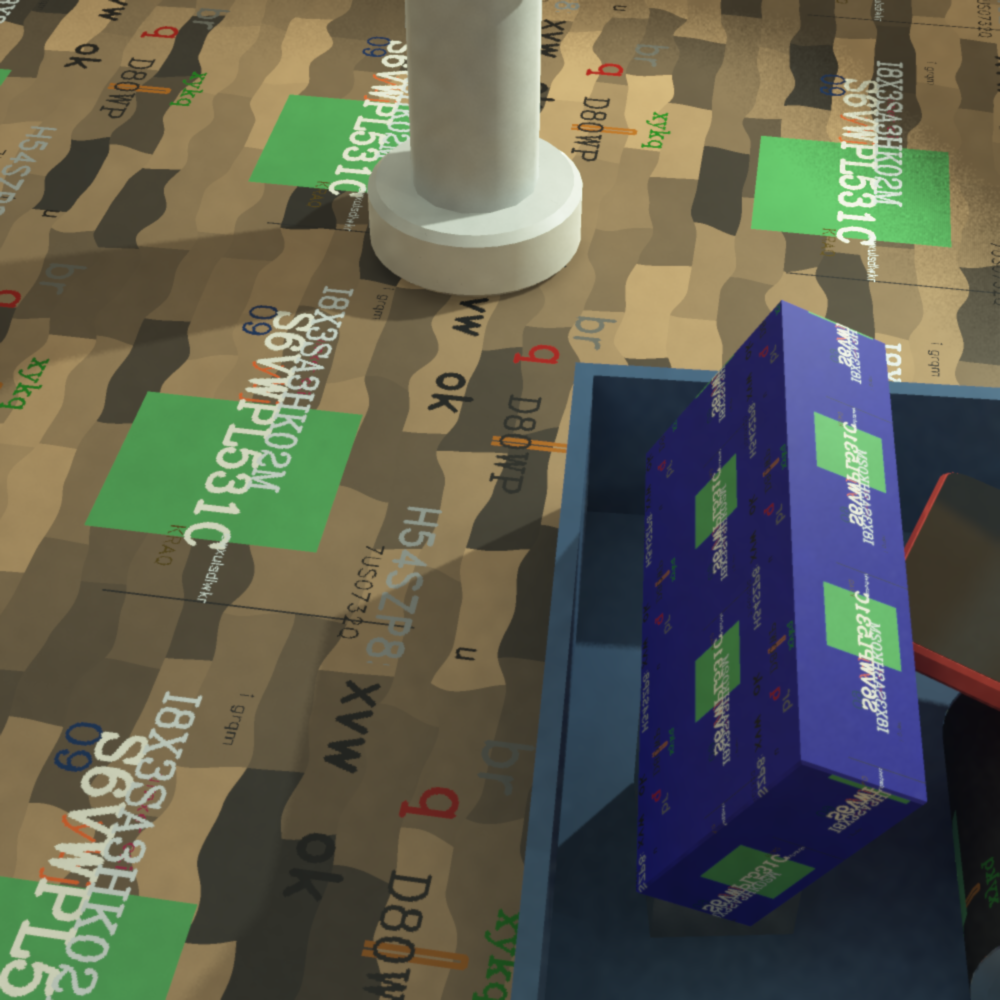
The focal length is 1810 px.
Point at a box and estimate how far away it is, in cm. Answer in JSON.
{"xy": [775, 626], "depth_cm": 51.2}
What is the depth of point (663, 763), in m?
0.55
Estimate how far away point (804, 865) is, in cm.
51.6
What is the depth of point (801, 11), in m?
1.06
